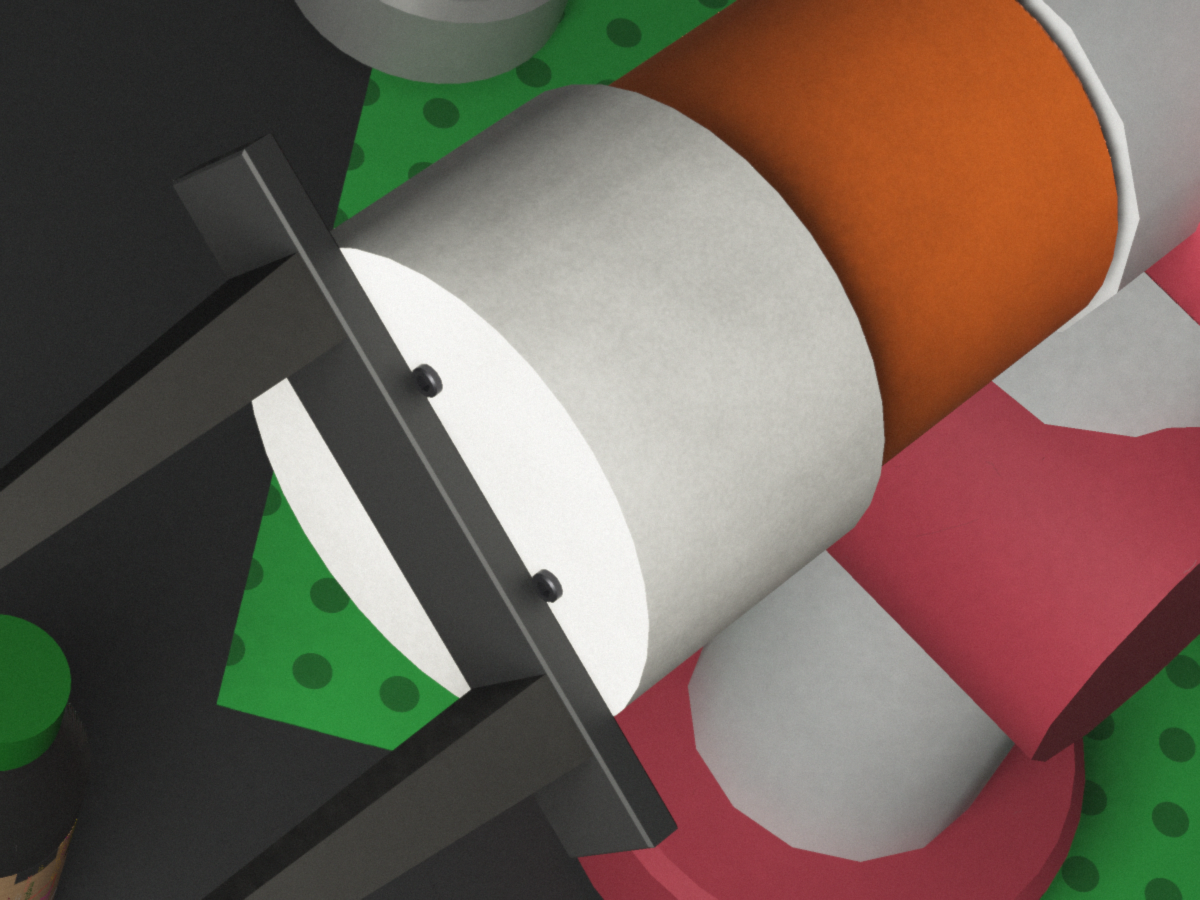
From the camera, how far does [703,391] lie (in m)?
0.564

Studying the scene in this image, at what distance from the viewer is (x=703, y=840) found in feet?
3.123

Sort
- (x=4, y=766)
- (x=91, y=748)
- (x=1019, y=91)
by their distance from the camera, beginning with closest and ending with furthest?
(x=1019, y=91)
(x=4, y=766)
(x=91, y=748)

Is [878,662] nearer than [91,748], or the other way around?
[878,662]

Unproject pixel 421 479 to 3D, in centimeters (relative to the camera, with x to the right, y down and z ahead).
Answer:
(-2.5, 0.4, 57.5)

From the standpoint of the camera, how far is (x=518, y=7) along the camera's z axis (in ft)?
3.513

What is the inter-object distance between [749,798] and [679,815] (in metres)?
0.017

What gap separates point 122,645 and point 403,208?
1.385ft

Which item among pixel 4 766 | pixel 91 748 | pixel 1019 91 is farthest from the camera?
pixel 91 748

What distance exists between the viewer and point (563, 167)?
577mm

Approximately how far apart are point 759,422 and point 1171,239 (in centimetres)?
10.5

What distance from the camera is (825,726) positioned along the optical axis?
915 mm

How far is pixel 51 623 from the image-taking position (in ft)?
3.216

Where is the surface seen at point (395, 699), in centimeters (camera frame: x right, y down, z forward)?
(-5.0, 6.1, 99.2)

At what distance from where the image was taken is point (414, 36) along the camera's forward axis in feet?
3.512

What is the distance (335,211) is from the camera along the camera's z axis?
1.063m

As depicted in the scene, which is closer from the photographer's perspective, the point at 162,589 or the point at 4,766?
the point at 4,766

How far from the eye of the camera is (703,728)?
3.146 feet

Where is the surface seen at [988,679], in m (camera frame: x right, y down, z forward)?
(0.080, 0.047, 0.838)

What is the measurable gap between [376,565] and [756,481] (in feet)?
0.223

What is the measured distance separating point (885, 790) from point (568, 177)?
14.92 inches

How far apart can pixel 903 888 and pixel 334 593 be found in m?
0.159
